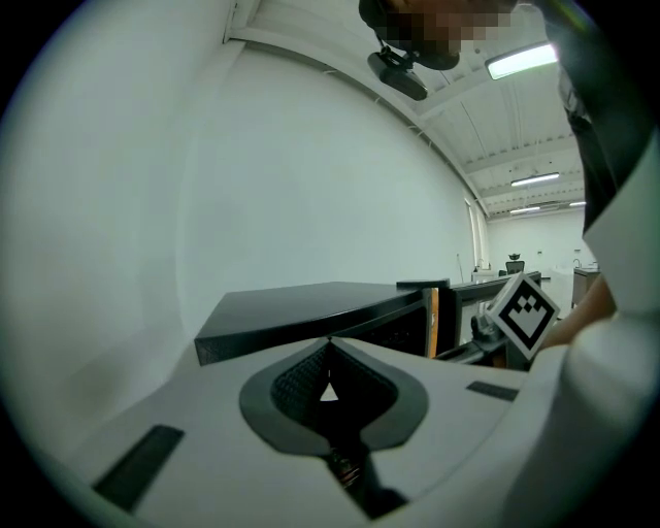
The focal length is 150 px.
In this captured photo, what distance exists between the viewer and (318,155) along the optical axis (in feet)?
2.534

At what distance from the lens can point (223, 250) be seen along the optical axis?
52.7 cm

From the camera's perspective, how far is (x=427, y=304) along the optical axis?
0.273 m

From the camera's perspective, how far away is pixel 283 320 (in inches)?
5.69

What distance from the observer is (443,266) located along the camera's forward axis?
1.536 m

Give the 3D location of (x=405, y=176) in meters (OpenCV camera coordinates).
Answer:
(0.689, -0.791, 1.233)

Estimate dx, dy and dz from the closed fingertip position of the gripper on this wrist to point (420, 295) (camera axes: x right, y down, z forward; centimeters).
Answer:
(15.7, 0.6, 15.0)

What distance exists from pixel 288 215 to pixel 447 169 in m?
2.887

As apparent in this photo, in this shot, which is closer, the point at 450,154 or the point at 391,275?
the point at 391,275

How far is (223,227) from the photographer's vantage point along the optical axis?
52.8 centimetres

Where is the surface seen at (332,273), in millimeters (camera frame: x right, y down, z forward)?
(12, 53, 780)

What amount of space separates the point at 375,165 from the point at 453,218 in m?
1.684

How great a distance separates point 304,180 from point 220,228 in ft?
1.495

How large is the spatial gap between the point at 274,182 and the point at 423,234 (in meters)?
1.302

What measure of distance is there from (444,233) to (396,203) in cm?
101.8

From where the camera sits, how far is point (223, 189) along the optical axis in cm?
52.6

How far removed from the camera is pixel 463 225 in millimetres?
2193

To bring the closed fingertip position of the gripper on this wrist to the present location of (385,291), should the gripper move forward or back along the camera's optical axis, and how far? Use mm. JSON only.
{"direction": "forward", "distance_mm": 161}

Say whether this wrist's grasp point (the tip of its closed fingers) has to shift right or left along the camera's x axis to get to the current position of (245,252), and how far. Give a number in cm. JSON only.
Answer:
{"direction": "left", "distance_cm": 34.2}

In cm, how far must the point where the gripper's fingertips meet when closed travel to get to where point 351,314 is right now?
5.9

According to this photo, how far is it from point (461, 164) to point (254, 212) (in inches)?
144.66

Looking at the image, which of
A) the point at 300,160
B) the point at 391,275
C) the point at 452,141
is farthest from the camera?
the point at 452,141

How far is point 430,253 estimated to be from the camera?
1.365 m

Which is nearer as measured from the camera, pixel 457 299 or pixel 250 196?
pixel 457 299

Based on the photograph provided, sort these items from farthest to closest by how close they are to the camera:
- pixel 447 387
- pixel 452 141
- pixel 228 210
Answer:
pixel 452 141
pixel 228 210
pixel 447 387

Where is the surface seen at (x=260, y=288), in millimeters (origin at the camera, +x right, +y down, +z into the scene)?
(-283, 101, 596)

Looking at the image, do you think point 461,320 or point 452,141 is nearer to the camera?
point 461,320
